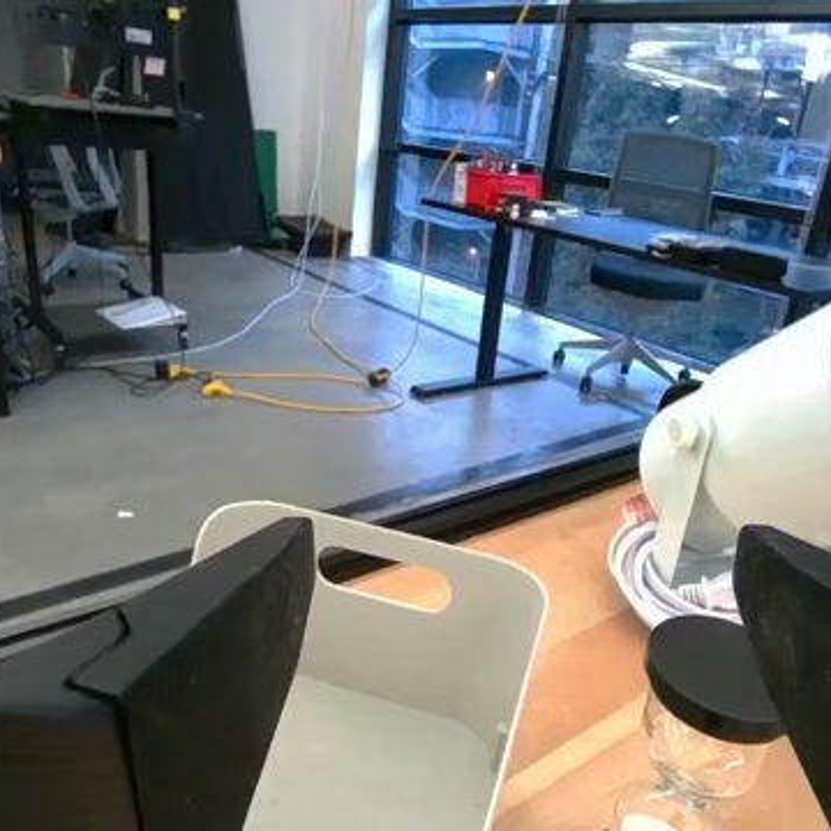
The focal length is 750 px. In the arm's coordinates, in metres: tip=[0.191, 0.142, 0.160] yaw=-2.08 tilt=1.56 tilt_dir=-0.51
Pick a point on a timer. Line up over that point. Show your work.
Timer: pixel (712, 693)
Going straight down, the gripper lands: below the image
Error right in the image: about 0.074 m
Error up in the image: about 0.072 m
Image right, in the arm's axes = (cos(yaw), sin(yaw)) = (cos(-2.08), sin(-2.08)) = (-0.487, -0.873)
Image up, in the arm's axes = (-sin(yaw), cos(yaw)) = (0.873, -0.487)
Move = error right * image right + error up * image up = 0.074 * (-0.487, -0.873) + 0.072 * (0.873, -0.487) = (0.027, -0.100) m
Target = tip + move = (0.191, 0.142) + (0.027, -0.100) = (0.218, 0.042) m
Length of the move = sqrt(0.027^2 + (-0.100)^2) = 0.104 m
Lined up before the move (within 0.02 m)? 0.104 >= 0.02, so no
